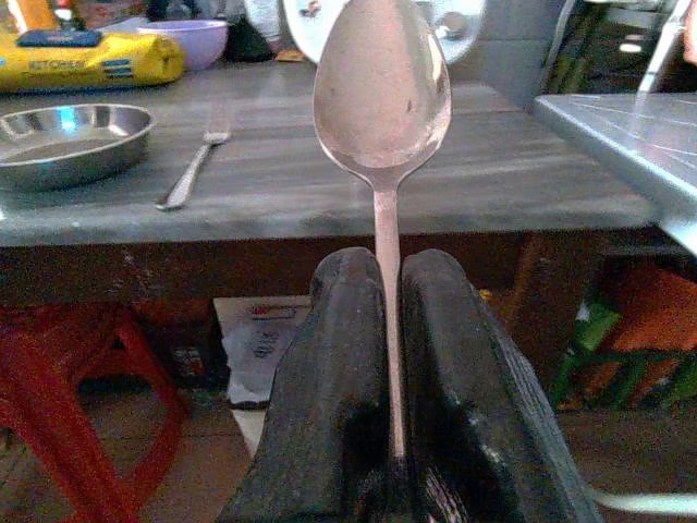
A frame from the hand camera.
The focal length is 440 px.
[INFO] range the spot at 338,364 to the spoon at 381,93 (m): 0.09
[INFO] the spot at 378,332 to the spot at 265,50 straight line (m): 0.83
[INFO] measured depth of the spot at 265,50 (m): 0.79
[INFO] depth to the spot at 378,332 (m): 0.07
